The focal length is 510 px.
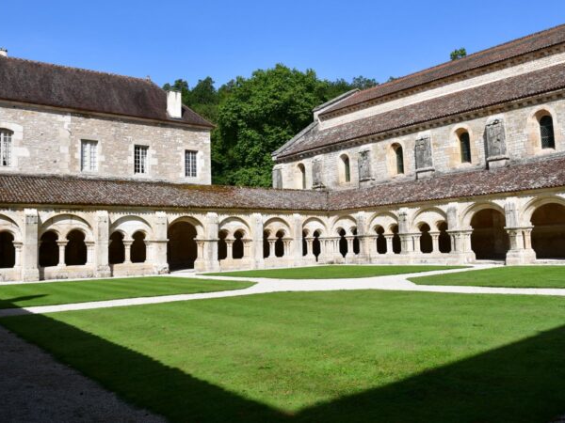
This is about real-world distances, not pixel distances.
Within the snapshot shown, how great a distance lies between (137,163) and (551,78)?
24.7 metres

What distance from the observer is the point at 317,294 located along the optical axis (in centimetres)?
1283

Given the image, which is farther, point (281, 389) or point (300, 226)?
point (300, 226)

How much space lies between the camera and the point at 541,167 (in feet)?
78.2

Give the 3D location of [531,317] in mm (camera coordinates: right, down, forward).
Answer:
(4076, 1733, 8271)

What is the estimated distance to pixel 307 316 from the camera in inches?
368

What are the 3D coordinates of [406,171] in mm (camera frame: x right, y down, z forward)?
(7611, -2460, 31229)

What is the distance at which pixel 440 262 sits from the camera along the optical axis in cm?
2589

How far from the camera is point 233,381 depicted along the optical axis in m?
5.28

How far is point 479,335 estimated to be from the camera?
7038mm

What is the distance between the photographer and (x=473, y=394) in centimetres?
457

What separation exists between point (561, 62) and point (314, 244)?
1813 centimetres

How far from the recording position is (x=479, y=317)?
8.51 m

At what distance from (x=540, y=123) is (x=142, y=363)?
2570 centimetres

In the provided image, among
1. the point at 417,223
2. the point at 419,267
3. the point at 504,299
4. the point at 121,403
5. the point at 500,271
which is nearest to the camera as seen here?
the point at 121,403

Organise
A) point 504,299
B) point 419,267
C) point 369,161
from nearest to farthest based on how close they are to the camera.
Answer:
point 504,299, point 419,267, point 369,161

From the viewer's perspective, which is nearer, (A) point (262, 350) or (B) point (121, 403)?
(B) point (121, 403)

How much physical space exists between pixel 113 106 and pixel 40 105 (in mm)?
4389

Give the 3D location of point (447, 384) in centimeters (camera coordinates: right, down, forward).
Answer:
(158, 166, 486)

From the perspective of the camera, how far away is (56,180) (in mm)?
24622

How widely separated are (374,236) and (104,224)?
14709 mm

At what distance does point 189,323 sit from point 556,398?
19.9ft
